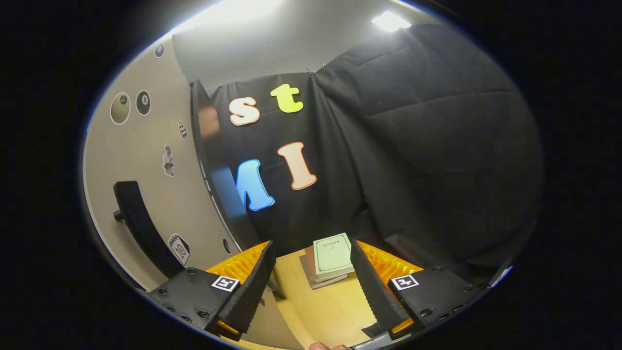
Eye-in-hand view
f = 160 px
Find the depth of the surface at (289,112).
=> 43.6 centimetres
The surface at (308,287) and the surface at (308,97): which is further from the camera?
=> the surface at (308,97)
Is it the case that the surface at (316,221) lies farther from the camera than the surface at (425,156)?
=> yes
The surface at (373,241) vs the surface at (395,77), which is nearer the lens?
=> the surface at (395,77)
How far is the surface at (425,156) from the surface at (308,287)?
=> 41.1 centimetres
How far is the surface at (395,77) from the surface at (316,221)?
=> 50.2 centimetres
